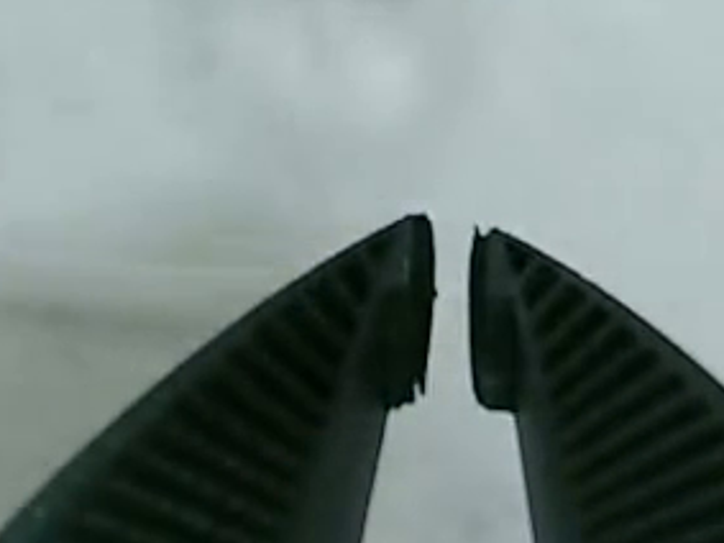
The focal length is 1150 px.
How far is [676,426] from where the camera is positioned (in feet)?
0.333

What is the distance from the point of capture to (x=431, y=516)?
0.546 feet

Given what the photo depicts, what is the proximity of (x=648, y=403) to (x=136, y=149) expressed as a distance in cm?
8.4

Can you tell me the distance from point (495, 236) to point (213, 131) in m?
0.046

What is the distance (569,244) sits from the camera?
162mm

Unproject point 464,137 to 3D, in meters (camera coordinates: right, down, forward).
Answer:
(0.014, -0.019, 0.160)

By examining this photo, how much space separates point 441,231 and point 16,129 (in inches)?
2.28

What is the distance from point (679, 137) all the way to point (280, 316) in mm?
69

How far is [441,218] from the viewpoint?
161 millimetres

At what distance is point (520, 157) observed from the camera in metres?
0.160

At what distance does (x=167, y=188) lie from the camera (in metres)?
0.161

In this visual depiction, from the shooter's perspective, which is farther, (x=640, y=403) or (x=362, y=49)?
(x=362, y=49)

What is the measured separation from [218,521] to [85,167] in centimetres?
7.7

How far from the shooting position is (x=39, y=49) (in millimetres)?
159

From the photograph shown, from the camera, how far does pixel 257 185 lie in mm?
161

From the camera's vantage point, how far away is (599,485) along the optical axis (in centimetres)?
9.7

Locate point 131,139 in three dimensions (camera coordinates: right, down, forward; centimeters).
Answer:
(-3.1, -1.8, 16.0)

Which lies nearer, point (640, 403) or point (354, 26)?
point (640, 403)

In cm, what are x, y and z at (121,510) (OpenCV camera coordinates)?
(-1.8, 1.8, 9.6)

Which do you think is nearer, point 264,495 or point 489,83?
point 264,495
